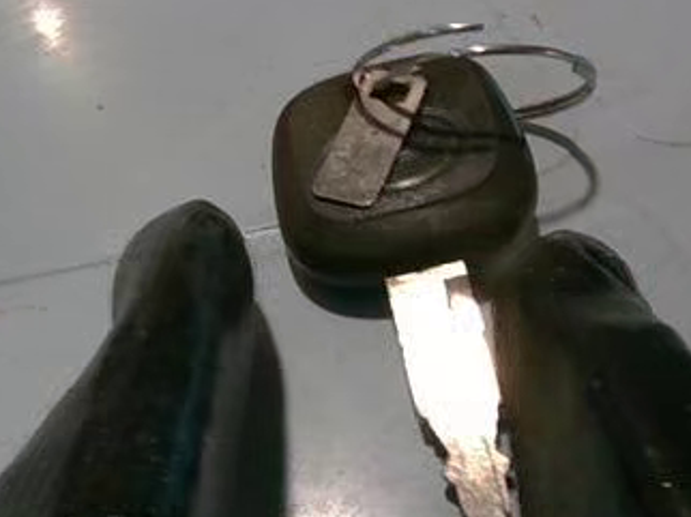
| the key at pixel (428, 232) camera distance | 12 centimeters. |
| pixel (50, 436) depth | 7 centimeters. |
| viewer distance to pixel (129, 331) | 9 centimeters. |
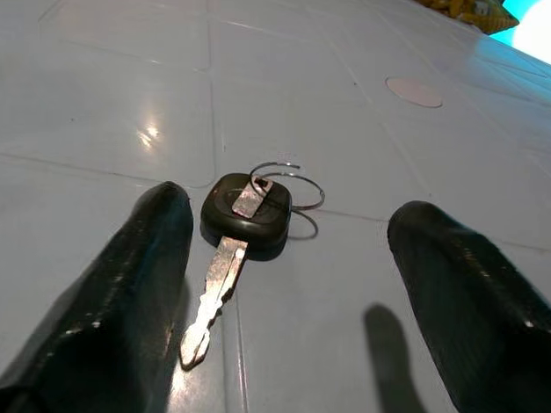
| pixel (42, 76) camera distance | 18 centimeters. |
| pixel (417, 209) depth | 9 centimeters. |
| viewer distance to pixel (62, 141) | 15 centimeters. |
